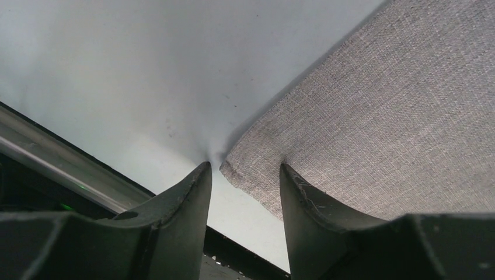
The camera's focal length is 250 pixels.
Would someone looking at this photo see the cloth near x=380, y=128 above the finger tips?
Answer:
Yes.
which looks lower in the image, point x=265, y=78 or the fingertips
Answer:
The fingertips are lower in the image.
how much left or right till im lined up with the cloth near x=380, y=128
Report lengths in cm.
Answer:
Measured left/right from the fingertips, the cloth near x=380, y=128 sits 7.5 cm right.
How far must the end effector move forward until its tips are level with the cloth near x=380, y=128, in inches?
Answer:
The forward offset of the cloth near x=380, y=128 from the gripper's fingertips along the gripper's axis is 0.4 in.
